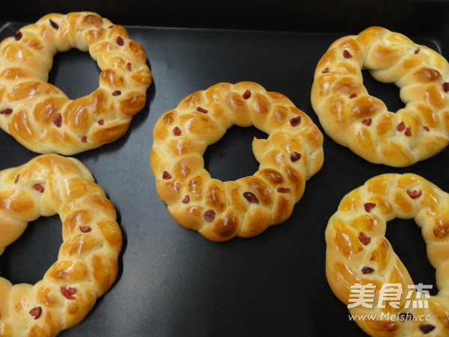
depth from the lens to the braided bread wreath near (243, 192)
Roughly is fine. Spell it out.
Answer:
Forty-one centimetres.
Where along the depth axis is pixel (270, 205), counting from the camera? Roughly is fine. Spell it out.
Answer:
Forty-one centimetres.
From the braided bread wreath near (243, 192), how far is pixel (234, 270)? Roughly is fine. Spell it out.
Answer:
Six centimetres.
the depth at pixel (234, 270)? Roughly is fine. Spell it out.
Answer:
Forty-two centimetres.
